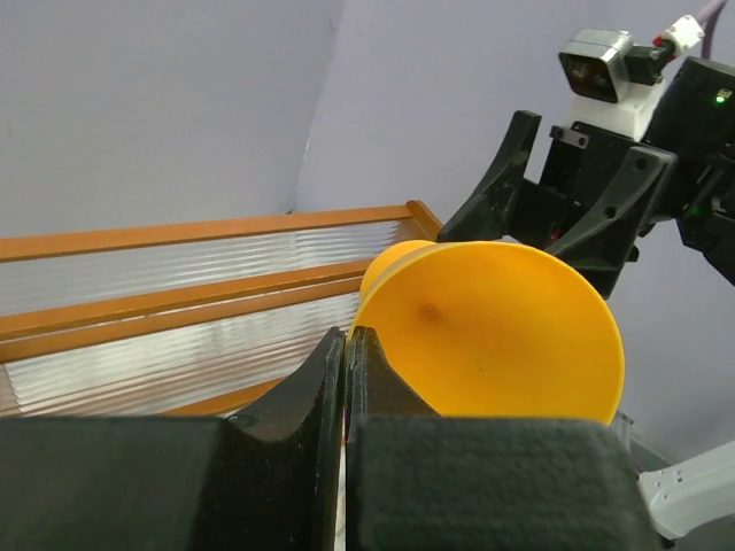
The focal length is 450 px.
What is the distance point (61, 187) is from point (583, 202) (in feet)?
1.782

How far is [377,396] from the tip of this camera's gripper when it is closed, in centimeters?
6.2

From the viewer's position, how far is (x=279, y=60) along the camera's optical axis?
2.318 feet

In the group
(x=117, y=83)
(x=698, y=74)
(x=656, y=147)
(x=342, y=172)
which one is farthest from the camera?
(x=342, y=172)

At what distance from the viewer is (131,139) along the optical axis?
0.555m

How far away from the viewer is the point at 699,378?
0.751 m

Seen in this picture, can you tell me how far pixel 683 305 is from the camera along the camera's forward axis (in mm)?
707

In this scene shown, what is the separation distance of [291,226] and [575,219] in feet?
1.000

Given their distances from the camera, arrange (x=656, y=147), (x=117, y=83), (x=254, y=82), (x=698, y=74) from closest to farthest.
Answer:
(x=698, y=74)
(x=656, y=147)
(x=117, y=83)
(x=254, y=82)

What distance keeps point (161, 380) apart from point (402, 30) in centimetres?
64.9

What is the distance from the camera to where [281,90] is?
755mm

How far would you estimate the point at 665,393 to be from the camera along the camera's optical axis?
0.796 m

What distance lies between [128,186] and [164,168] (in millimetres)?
60

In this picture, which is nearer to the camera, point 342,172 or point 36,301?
point 36,301

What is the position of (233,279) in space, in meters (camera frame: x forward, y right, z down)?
(0.432, -0.133, -0.002)

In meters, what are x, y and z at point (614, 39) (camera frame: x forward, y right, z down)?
(0.270, 0.147, -0.147)

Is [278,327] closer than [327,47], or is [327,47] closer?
[278,327]

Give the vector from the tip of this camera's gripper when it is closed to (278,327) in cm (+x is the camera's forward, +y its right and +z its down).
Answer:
(54.0, -13.5, 5.2)

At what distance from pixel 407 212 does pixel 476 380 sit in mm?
437

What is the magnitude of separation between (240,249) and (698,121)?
39.6cm

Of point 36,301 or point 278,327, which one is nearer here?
point 36,301

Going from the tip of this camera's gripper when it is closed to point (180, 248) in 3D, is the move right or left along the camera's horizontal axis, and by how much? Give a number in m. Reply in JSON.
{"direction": "left", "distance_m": 0.181}

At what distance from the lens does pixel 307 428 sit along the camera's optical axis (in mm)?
67

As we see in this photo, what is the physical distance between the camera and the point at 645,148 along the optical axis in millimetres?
271

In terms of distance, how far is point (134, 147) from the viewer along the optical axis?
0.565 m

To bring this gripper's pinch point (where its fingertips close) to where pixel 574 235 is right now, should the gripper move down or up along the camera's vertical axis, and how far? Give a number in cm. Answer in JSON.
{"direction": "up", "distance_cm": 4.7}

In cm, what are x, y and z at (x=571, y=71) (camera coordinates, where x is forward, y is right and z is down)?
(29.7, 13.3, -14.0)
